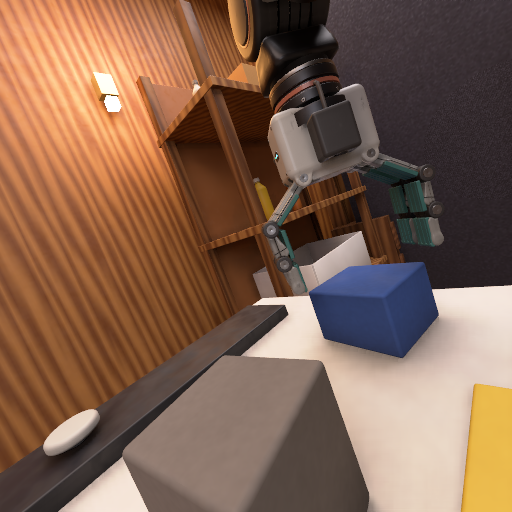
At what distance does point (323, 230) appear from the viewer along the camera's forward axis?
6.958 ft

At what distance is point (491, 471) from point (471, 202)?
1657 millimetres

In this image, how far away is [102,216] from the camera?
1.17m

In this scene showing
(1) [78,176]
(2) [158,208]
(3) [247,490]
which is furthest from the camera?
(2) [158,208]

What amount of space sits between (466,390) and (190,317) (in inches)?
52.56

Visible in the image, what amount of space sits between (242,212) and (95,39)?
1131mm

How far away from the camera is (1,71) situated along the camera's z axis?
39.53 inches

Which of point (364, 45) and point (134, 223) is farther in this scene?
point (364, 45)

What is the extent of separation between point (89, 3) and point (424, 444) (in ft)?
6.63

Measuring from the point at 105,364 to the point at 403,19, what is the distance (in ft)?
7.19

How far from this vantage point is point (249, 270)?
4.350ft

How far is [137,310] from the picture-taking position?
1.21m

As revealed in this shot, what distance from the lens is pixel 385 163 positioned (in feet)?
0.73

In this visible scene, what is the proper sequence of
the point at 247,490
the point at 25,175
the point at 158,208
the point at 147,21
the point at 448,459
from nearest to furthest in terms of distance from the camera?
the point at 247,490, the point at 448,459, the point at 25,175, the point at 158,208, the point at 147,21

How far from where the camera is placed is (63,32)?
117.7 centimetres

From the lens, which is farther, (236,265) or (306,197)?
(306,197)

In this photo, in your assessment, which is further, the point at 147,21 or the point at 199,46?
the point at 147,21

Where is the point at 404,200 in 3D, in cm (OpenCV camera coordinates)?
(14.9, -5.6, 25.4)

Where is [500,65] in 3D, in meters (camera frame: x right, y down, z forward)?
(1.094, -0.853, 1.131)

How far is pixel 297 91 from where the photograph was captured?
0.692ft

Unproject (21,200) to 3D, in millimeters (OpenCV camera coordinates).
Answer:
(-913, -216, 984)

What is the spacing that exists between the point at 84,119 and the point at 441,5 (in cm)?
175.8

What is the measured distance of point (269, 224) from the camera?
22.7cm
